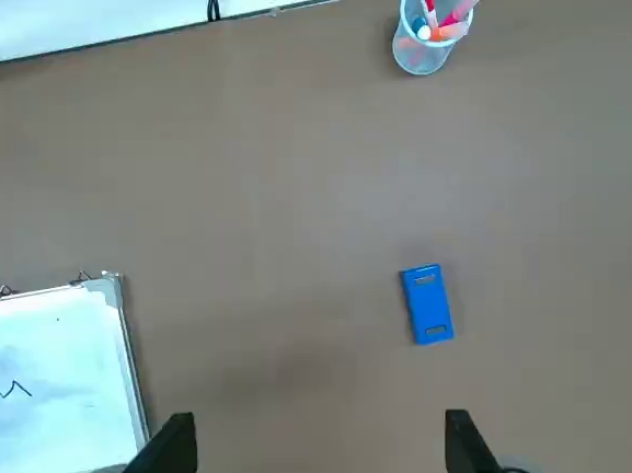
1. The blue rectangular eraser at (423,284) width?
5.2 cm
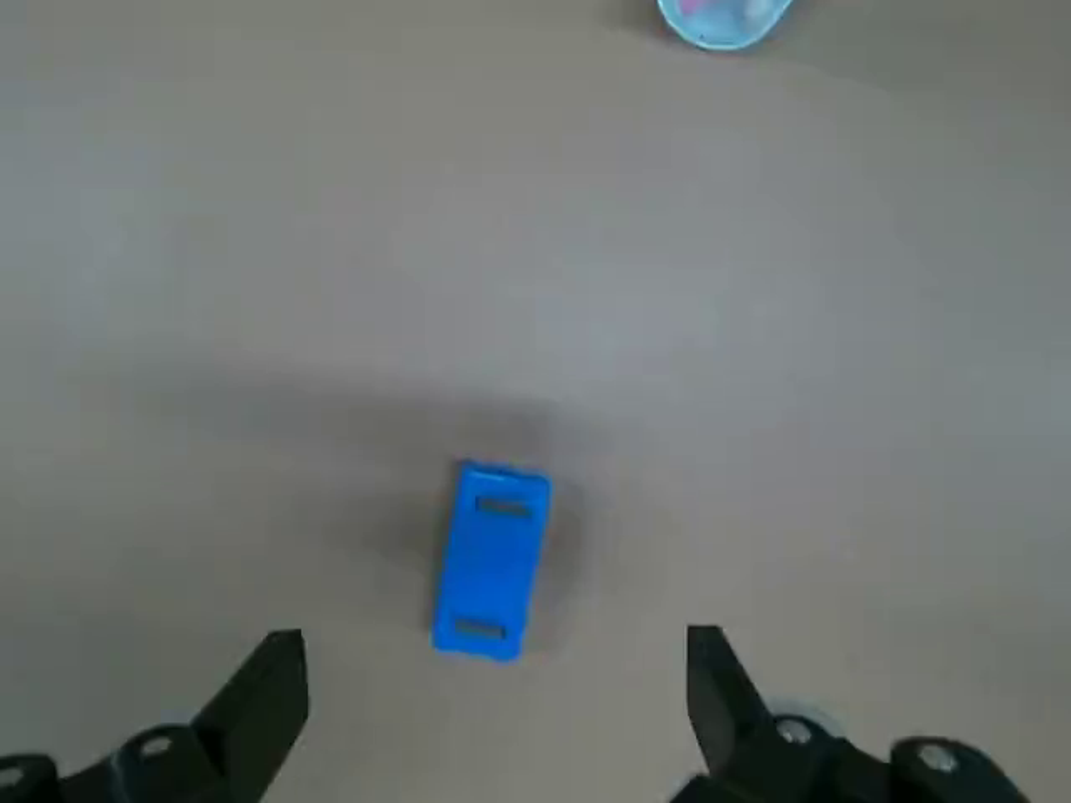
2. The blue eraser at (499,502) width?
5.1 cm
